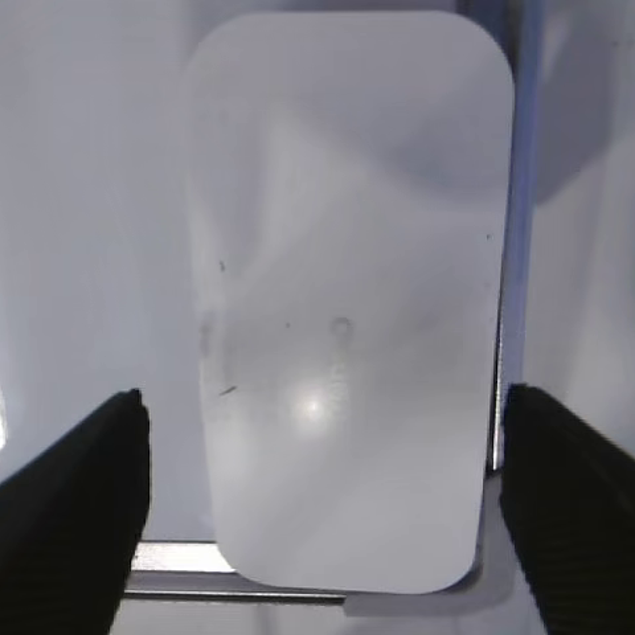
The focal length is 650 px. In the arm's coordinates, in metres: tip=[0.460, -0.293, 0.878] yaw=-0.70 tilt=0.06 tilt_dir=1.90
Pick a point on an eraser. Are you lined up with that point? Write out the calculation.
Eraser: at (347, 290)
Going straight down, the gripper lands at: (326, 364)
Offset right in the image ≈ 0.004 m
Offset up in the image ≈ 0.017 m
Image right, in the arm's axes = (cos(yaw), sin(yaw)) = (cos(-0.70), sin(-0.70)) = (0.765, -0.644)
Image up, in the arm's axes = (-sin(yaw), cos(yaw)) = (0.644, 0.765)
Move = offset right * image right + offset up * image up = 0.004 * (0.765, -0.644) + 0.017 * (0.644, 0.765) = (0.014, 0.010) m
Target = tip + move = (0.460, -0.293) + (0.014, 0.010) = (0.474, -0.283) m
Length of the move = sqrt(0.014^2 + 0.010^2) = 0.017 m
Lined up (within 0.02 m)? 0.017 < 0.02, so yes
